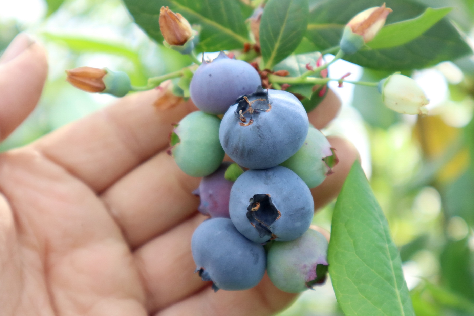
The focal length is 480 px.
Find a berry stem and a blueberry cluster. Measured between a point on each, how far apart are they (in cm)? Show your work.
Berry stem: at (314, 80), depth ≈ 10.5 cm
Blueberry cluster: at (259, 187), depth ≈ 9.3 cm
Offset in the image plane ≈ 2.6 cm
Depth offset = 10.5 - 9.3 = 1.2 cm
Straight-line distance = sqrt(offset in the image plane^2 + depth offset^2) = sqrt(2.6^2 + 1.2^2) = 2.9 cm
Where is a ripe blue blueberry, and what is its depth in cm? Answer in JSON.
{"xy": [263, 129], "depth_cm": 8.9}
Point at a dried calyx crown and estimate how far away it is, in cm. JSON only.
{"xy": [252, 106], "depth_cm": 8.9}
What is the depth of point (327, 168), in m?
0.102
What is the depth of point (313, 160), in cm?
10.1
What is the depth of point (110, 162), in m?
0.154
